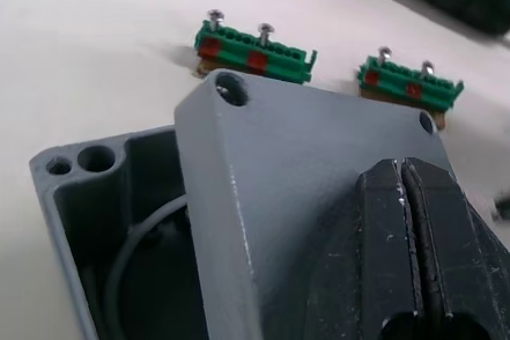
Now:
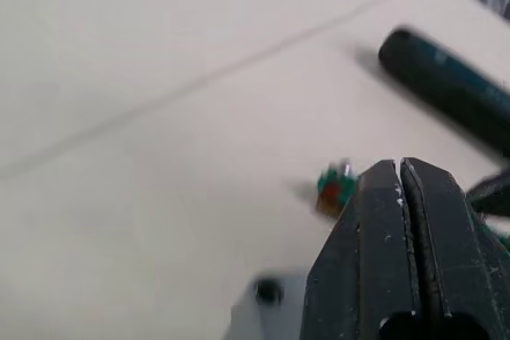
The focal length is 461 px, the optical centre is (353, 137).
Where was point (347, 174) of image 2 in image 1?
[224, 24]
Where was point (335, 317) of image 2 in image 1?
on the gripper
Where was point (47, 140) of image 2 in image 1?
out of view
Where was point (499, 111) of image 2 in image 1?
out of view
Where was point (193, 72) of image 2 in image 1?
out of view
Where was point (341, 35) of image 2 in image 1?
out of view
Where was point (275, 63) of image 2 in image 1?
out of view
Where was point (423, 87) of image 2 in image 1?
out of view
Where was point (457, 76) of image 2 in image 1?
out of view
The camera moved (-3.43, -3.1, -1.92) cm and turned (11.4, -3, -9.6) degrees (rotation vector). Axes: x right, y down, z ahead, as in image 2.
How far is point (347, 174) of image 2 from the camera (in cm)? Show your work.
In image 1: (224, 24)
Lens distortion: small
Without the rotation = (224, 24) rotated by (-11.4, 3, 9.6) degrees = (265, 101)
Shift in x = 265 - 347 = -82 px
Pixels from centre = 265 - 353 = -88 px
Depth = (focal length * move right - pixels from centre * move ahead) / shift = (461 * (-3.43) - (-88) * (-1.92)) / (-82) = (-1581.23 - 168.96) / (-82) = -1750.19 / (-82) = 21.3 cm
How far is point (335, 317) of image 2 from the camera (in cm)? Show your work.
In image 1: it moves with the camera, so can't triangulate
Estimated depth ≈ 5.7 cm
